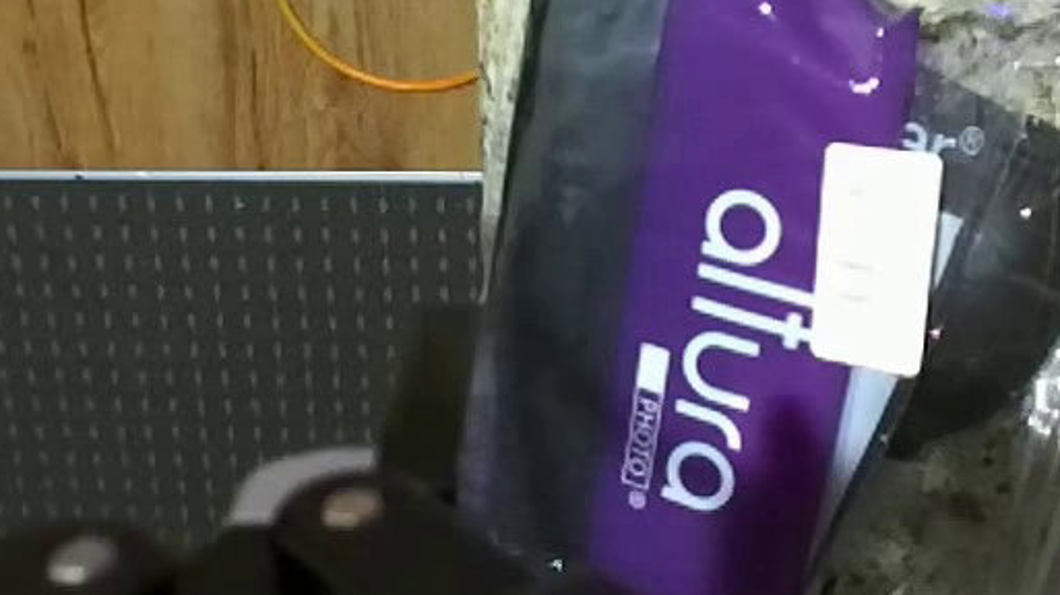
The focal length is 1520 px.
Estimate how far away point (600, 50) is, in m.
0.355
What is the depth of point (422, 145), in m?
1.282
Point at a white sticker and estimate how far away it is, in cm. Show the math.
Pixel: (879, 178)
Opposite edges: (862, 366), (886, 148)
Apparent size = sqrt((886 - 862)**2 + (366 - 148)**2) = 219 px
True size ~ 5.0 cm
Distance = focal length * true size / apparent size = 1520 * 5.0 / 219 = 34.7 cm
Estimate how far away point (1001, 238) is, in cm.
35.4
